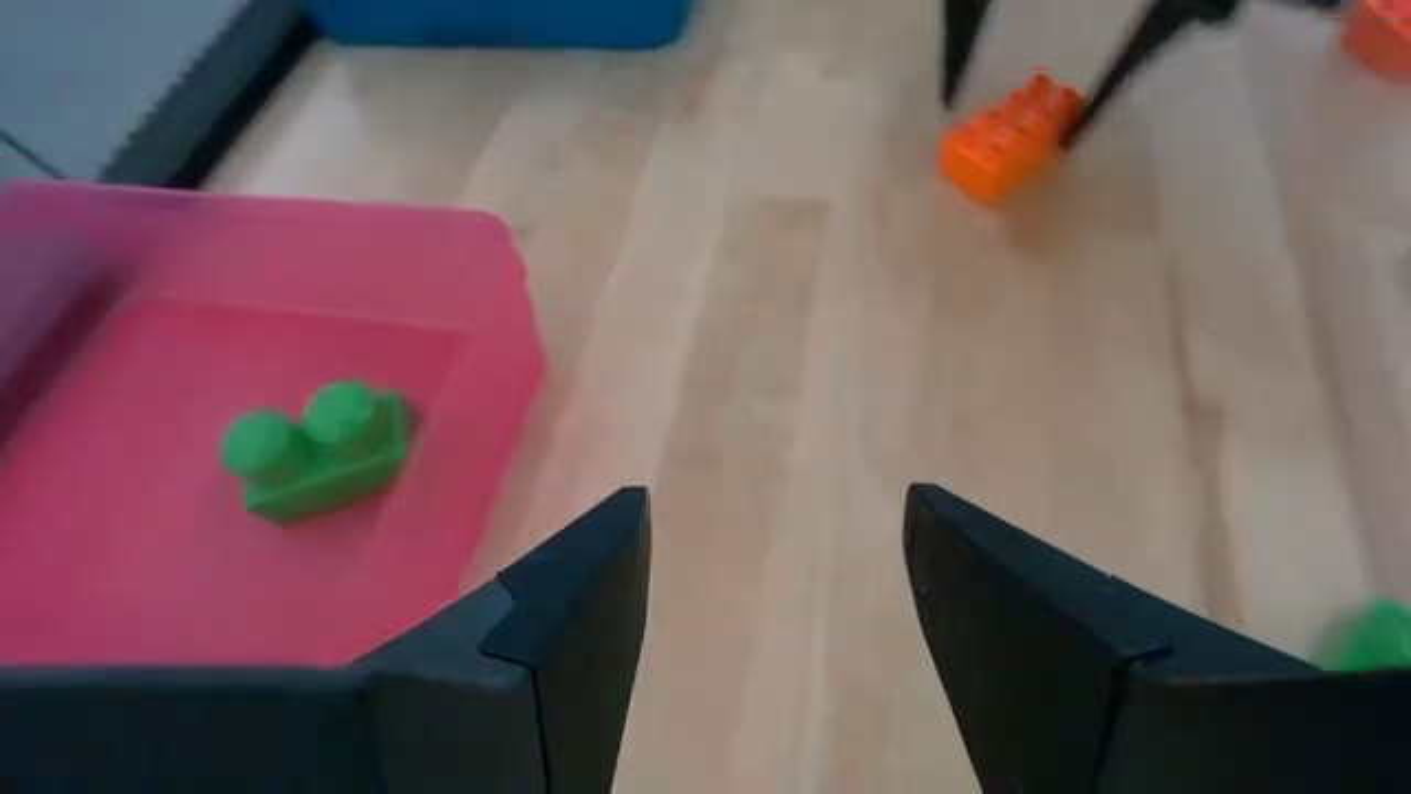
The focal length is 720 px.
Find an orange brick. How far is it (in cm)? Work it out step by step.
Position in the image: (997, 151)
Edge pixels: (953, 180), (1078, 97)
Apparent size = sqrt((1078 - 953)**2 + (180 - 97)**2) = 150 px
True size ~ 6.5 cm
Distance = focal length * true size / apparent size = 720 * 6.5 / 150 = 31.2 cm
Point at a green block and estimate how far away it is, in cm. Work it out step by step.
Position in the image: (320, 462)
Edge pixels: (306, 405), (340, 505)
Apparent size = sqrt((340 - 306)**2 + (505 - 405)**2) = 106 px
True size ~ 4.3 cm
Distance = focal length * true size / apparent size = 720 * 4.3 / 106 = 29.2 cm
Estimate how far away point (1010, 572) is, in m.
0.07
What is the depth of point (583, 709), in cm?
7.3
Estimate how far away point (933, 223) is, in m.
0.32
